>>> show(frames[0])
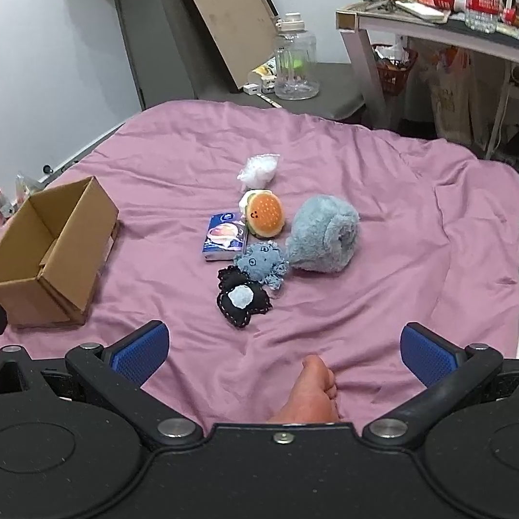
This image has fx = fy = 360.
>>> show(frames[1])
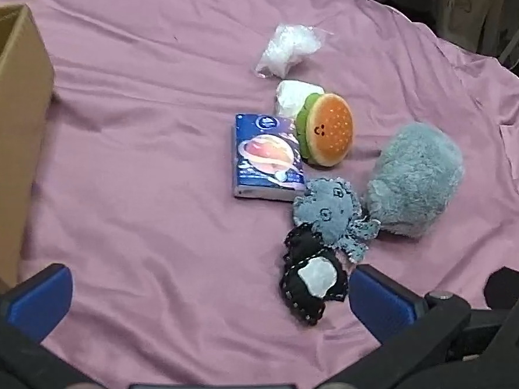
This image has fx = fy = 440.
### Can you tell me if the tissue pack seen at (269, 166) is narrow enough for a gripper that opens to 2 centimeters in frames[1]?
no

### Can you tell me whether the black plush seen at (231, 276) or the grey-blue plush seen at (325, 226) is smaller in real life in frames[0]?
black plush

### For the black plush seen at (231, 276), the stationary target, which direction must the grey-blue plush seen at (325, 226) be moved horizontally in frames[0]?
left

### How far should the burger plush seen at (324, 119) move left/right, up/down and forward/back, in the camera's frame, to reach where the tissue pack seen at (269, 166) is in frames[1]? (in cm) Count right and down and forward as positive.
-4.7, 3.7, -1.5

